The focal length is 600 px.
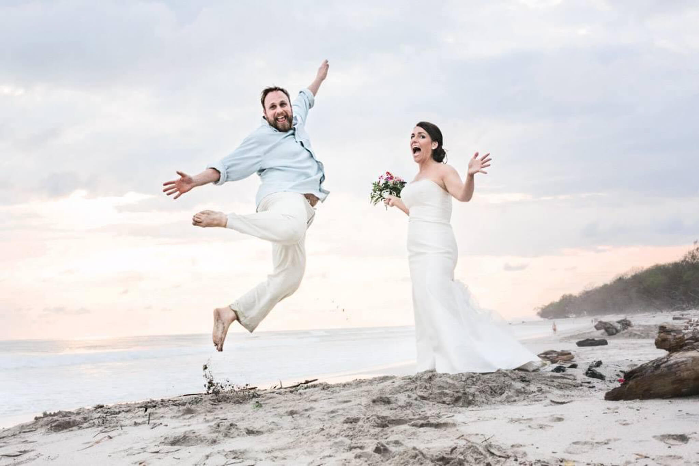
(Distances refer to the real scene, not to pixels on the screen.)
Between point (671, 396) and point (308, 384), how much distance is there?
13.1ft

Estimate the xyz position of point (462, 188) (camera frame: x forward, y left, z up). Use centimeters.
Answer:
(594, -113, 45)

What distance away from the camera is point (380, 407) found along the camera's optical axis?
176 inches

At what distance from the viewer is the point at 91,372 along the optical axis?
1174cm

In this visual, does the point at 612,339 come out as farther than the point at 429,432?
Yes

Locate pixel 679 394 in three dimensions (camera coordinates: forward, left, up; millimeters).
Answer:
(4188, -2320, -1135)

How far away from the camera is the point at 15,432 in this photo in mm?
4930

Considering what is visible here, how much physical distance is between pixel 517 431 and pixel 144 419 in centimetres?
300

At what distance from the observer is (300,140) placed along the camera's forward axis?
19.5 feet

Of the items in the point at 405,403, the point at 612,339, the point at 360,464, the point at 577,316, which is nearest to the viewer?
the point at 360,464

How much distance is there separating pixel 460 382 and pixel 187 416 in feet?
7.50

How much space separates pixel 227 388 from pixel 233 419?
3.21 meters

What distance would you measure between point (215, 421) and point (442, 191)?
3.25 meters

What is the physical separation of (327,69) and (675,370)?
4.92 meters

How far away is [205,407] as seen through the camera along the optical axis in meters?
5.21

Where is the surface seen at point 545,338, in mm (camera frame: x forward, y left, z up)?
(15852, -5220, -2807)

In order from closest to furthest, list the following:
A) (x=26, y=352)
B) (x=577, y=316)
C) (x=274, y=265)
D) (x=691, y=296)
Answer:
(x=274, y=265) → (x=26, y=352) → (x=691, y=296) → (x=577, y=316)

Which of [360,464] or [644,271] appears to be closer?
[360,464]

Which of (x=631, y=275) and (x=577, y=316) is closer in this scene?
(x=631, y=275)

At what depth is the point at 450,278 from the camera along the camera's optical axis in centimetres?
624

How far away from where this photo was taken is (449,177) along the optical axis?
615 centimetres

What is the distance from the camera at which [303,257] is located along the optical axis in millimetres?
5781

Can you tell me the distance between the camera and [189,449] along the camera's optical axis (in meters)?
3.72
